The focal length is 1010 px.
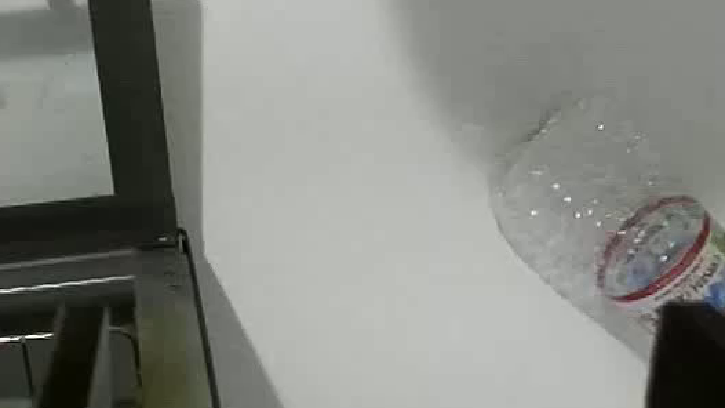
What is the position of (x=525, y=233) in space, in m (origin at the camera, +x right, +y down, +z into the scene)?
(0.084, 0.016, 0.556)

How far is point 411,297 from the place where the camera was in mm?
567

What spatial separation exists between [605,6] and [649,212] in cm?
10.7

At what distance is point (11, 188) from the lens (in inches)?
19.74

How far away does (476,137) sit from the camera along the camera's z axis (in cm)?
54.4

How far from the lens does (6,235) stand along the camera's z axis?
479 millimetres

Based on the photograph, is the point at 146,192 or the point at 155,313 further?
the point at 146,192

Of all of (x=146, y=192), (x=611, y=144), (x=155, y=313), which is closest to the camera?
(x=155, y=313)

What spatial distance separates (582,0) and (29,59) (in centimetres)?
27.7

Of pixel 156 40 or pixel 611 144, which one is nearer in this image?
pixel 156 40

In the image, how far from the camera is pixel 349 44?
516 millimetres

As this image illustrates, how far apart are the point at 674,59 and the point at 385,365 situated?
0.722 ft

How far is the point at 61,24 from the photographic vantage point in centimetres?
48.4

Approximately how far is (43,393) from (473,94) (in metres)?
0.43

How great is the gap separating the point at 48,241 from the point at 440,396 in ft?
0.79

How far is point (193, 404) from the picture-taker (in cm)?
38.6

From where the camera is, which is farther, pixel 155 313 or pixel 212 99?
pixel 212 99

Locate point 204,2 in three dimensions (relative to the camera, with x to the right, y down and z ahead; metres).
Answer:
(-0.078, -0.100, 0.494)

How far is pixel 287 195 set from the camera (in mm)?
534

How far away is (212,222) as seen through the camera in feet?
1.74

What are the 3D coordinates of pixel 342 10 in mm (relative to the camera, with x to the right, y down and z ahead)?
(-11, -96, 509)

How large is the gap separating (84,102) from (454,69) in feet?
0.62

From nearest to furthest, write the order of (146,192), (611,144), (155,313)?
(155,313) < (146,192) < (611,144)
